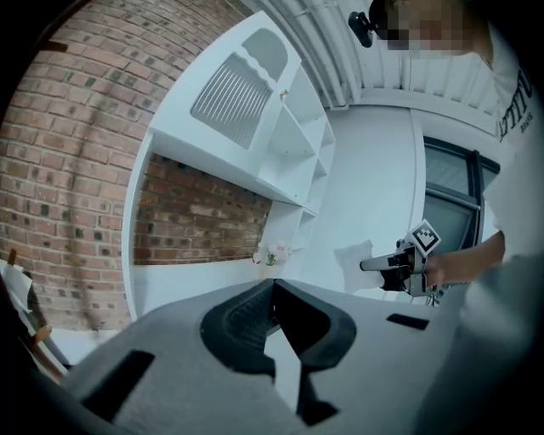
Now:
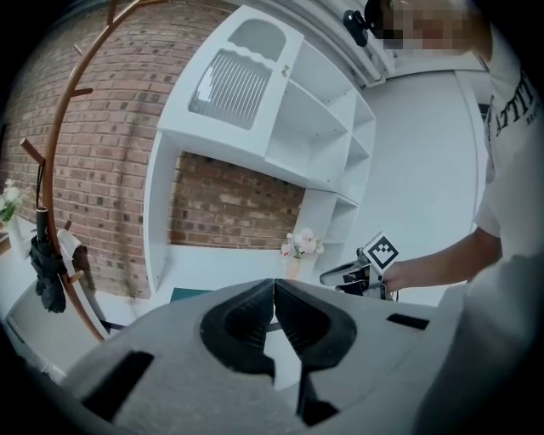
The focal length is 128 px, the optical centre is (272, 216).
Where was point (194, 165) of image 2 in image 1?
[164, 170]
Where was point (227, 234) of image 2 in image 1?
[197, 247]
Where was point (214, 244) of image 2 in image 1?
[183, 259]
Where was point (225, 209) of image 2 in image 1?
[195, 221]
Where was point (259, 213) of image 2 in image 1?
[229, 224]
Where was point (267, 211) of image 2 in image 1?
[236, 222]
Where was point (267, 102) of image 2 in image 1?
[264, 123]
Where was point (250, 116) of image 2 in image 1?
[248, 135]
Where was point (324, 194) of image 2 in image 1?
[291, 206]
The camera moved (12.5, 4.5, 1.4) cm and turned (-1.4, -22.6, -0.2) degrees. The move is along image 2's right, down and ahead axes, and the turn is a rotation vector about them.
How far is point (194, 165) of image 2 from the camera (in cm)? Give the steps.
In image 1: (164, 170)
Lens distortion: too large to triangulate
Depth ~ 53.2 cm
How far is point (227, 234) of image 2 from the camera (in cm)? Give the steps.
In image 1: (197, 247)
Lens distortion: too large to triangulate
Depth ~ 70.4 cm
